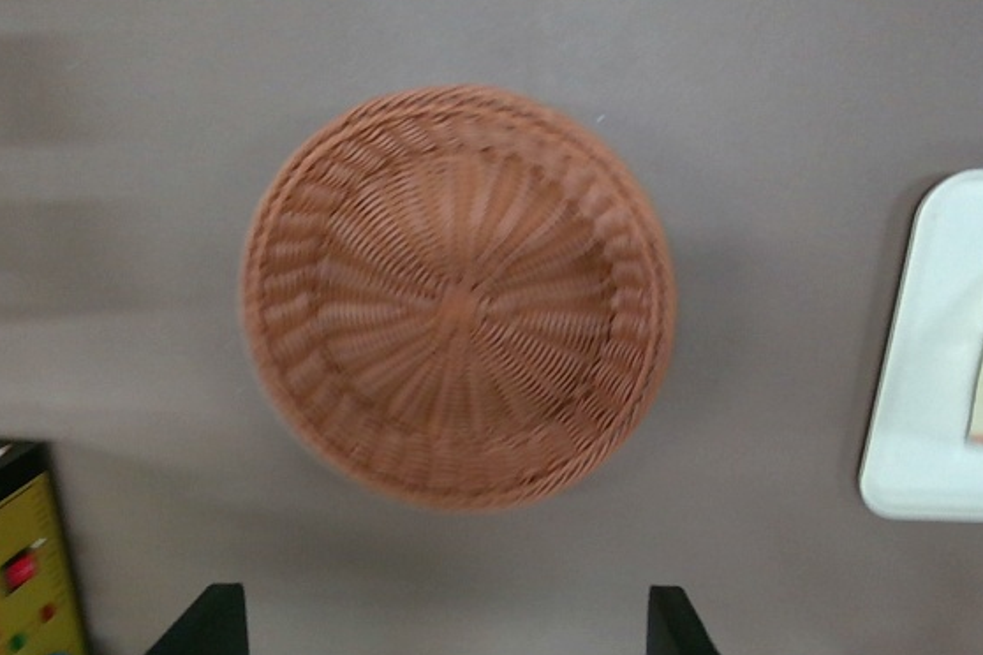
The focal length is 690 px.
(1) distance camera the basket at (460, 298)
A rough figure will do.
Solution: The basket at (460, 298) sits 20 inches from the camera.
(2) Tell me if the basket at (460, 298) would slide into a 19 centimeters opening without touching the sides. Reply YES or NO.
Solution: NO.
